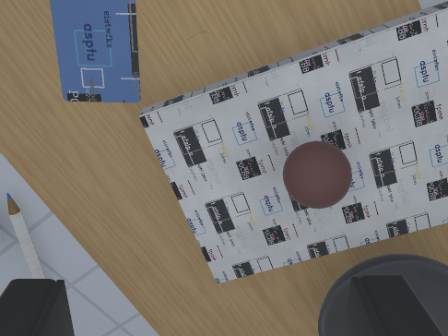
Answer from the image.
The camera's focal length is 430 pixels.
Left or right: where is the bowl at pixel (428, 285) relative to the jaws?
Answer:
From what I can see, right.
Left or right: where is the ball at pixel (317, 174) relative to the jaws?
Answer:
From what I can see, right.
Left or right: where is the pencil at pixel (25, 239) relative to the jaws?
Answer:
From what I can see, left.
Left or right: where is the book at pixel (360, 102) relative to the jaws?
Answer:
From what I can see, right.
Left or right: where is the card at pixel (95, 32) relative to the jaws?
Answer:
From what I can see, left.
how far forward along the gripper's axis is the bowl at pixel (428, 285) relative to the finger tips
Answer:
Estimated 20.0cm.
